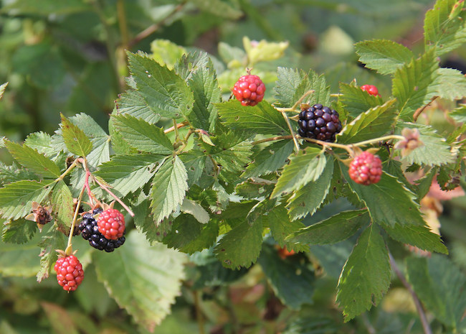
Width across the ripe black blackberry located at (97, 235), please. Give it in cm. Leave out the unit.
1.4
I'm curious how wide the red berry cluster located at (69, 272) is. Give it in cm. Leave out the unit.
1.1
